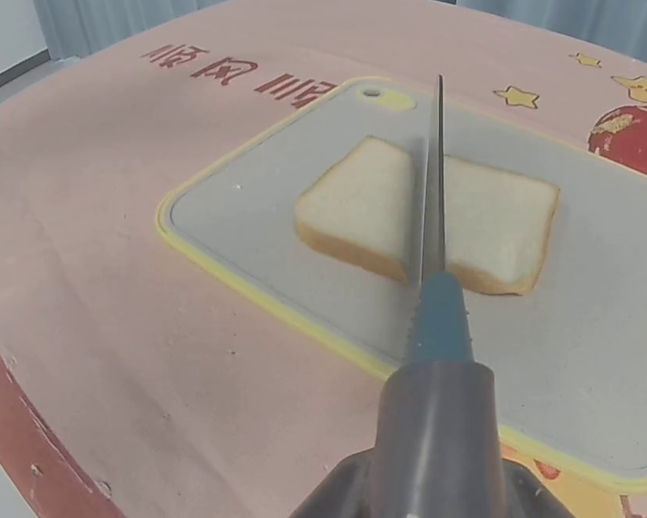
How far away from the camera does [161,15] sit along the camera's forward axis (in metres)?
1.590

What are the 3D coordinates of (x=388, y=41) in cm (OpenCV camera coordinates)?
(5.4, -21.1, 36.4)

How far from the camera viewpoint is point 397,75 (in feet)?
1.015

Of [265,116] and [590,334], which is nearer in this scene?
[590,334]

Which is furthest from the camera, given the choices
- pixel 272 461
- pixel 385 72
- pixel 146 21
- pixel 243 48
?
pixel 146 21

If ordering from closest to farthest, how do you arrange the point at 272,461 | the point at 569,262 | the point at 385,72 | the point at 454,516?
the point at 454,516, the point at 272,461, the point at 569,262, the point at 385,72

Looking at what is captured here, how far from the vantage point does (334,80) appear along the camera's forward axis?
307 mm

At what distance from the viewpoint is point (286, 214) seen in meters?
0.201

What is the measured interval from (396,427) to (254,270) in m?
0.121

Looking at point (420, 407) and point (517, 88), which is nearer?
point (420, 407)

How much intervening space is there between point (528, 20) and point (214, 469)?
102.0 cm

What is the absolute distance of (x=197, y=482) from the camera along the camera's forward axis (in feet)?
0.413

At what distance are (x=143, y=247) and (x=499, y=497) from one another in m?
0.187

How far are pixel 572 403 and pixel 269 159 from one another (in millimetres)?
196

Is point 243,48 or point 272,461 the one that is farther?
point 243,48

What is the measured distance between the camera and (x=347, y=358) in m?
0.149

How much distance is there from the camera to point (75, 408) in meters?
0.147

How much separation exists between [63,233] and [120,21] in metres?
2.112

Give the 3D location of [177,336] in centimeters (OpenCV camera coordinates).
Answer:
(-5.9, 3.0, 16.4)

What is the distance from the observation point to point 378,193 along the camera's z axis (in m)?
0.191

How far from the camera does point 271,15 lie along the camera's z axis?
43.8 centimetres

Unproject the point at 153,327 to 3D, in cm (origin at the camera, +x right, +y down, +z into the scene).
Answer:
(-7.0, 2.8, 16.7)

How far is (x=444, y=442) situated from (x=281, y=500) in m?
0.079
